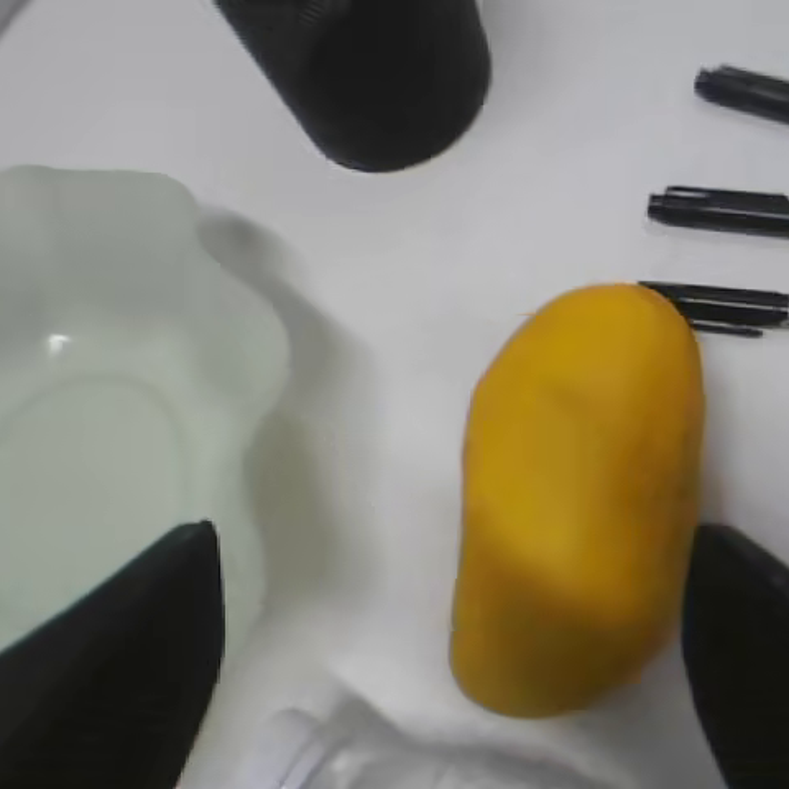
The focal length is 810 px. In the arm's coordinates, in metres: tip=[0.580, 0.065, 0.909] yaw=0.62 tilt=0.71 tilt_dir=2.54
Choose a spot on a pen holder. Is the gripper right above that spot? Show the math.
Pen holder: at (373, 74)
Going straight down, the gripper lands at: (536, 606)
Error right in the picture ≈ -0.049 m
Error up in the picture ≈ 0.164 m
Picture right, in the arm's axes = (cos(yaw), sin(yaw)) = (cos(0.62), sin(0.62)) = (0.814, 0.581)
Picture up, in the arm's axes = (-sin(yaw), cos(yaw)) = (-0.581, 0.814)
Move = error right * picture right + error up * picture up = -0.049 * (0.814, 0.581) + 0.164 * (-0.581, 0.814) = (-0.135, 0.105) m
Goal = tip + move = (0.580, 0.065) + (-0.135, 0.105) = (0.445, 0.170) m
Length of the move = sqrt((-0.135)^2 + 0.105^2) = 0.171 m
Lined up (within 0.02 m)? 0.171 >= 0.02, so no
